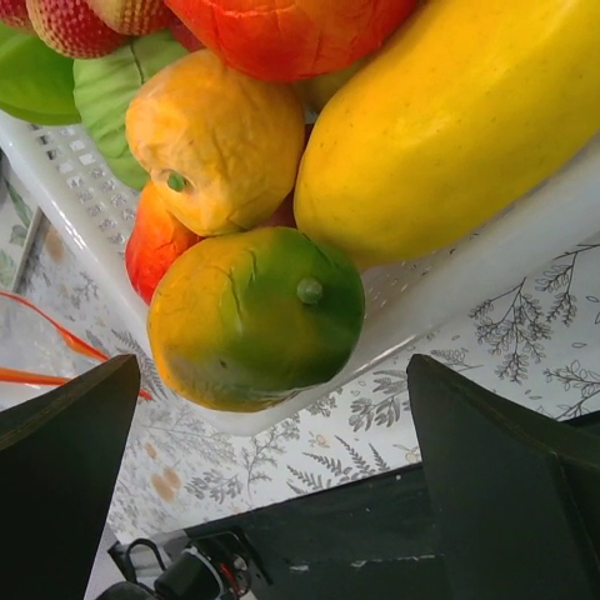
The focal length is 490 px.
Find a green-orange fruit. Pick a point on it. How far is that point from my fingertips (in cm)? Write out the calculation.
Where the fingertips would meet: pixel (272, 368), depth ≈ 14.9 cm
Green-orange fruit: pixel (256, 319), depth ≈ 12.3 cm
Forward = object depth - fingertip depth = 12.3 - 14.9 = -2.6 cm
Right of the fingertips ≈ -0.4 cm
Down from the fingertips ≈ -1.6 cm
Distance = √(forward² + right² + down²) = √((-2.6)² + (-0.4)² + (-1.6)²) = 3.1 cm
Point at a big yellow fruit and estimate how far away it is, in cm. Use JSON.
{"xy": [476, 113], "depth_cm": 10.5}
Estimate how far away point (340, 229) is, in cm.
14.0
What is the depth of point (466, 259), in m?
0.137
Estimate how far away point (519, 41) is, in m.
0.096
